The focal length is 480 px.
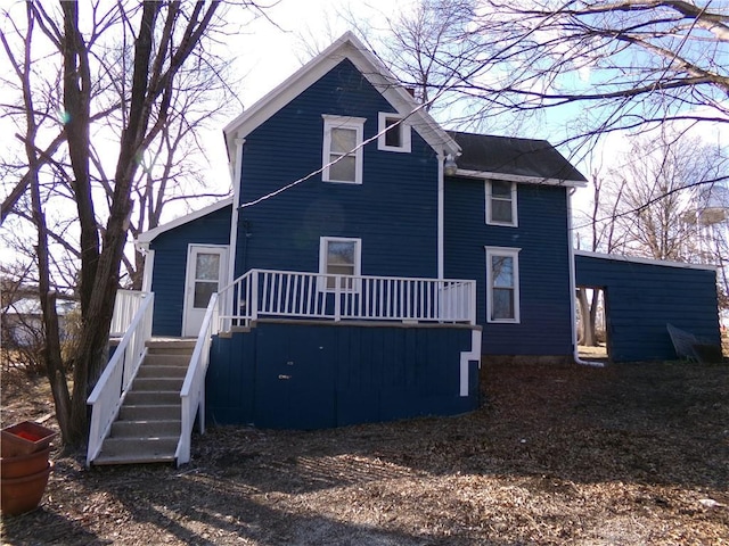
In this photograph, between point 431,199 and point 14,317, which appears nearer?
point 431,199

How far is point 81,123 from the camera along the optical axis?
611cm

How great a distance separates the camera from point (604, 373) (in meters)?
10.6

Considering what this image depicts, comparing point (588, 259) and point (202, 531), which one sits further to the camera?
point (588, 259)

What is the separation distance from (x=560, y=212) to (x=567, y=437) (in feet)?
24.3

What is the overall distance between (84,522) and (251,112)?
777cm

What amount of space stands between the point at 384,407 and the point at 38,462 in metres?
4.73

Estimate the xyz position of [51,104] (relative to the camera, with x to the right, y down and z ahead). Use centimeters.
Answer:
(-523, -283, 809)

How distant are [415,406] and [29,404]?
24.0ft

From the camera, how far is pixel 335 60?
34.1ft

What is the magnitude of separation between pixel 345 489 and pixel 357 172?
6.91 metres

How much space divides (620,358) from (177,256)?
10.8m

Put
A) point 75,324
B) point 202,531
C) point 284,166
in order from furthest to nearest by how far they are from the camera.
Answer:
point 75,324 → point 284,166 → point 202,531

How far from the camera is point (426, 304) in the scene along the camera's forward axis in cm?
899

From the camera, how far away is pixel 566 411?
7668 millimetres

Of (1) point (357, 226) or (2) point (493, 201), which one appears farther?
(2) point (493, 201)

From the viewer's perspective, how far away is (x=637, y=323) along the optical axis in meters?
12.4

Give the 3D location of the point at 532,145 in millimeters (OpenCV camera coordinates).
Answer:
(4799, -3660, 13812)

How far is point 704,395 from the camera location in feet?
26.4

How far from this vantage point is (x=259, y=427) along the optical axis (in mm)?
7301

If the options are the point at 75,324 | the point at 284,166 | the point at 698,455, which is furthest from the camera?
the point at 75,324

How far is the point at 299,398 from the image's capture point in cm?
747

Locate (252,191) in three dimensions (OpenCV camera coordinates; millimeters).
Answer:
(-2255, -1637, 9719)
